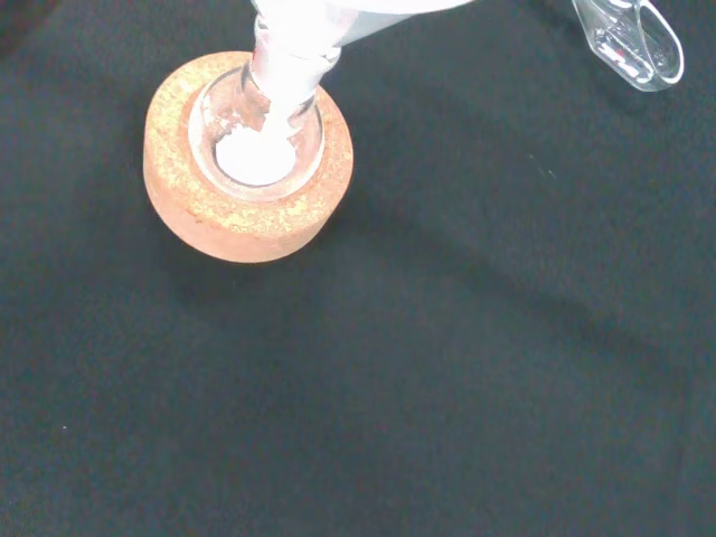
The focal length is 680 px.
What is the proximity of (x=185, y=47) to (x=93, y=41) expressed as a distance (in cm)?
3.7

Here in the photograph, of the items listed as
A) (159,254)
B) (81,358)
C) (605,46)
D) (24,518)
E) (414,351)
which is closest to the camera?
(24,518)

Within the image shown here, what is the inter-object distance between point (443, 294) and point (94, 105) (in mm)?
165

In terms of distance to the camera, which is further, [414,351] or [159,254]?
[414,351]

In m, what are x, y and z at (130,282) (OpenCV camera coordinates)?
(-0.087, 0.005, 0.259)

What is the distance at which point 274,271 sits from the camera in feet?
0.916

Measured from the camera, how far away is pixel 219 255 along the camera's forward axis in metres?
0.270

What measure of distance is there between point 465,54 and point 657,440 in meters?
0.208

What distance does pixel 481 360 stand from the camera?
298mm

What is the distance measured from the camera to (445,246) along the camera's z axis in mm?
311

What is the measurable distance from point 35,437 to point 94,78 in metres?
0.142

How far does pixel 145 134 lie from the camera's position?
9.80 inches

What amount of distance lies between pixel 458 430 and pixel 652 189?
0.581 ft

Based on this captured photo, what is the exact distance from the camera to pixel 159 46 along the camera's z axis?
0.294m

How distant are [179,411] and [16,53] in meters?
0.155

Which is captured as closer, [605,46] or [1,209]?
[1,209]

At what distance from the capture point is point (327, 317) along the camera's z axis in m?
0.281

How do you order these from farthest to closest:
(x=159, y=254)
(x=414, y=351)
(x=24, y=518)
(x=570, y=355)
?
(x=570, y=355) > (x=414, y=351) > (x=159, y=254) > (x=24, y=518)

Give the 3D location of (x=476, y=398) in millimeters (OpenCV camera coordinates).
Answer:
(49, 55, 291)

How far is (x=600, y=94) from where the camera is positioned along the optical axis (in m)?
0.374

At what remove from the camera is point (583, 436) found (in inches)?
11.94

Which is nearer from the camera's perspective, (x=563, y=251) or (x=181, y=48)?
(x=181, y=48)

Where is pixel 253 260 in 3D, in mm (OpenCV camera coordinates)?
(-43, -4, 272)
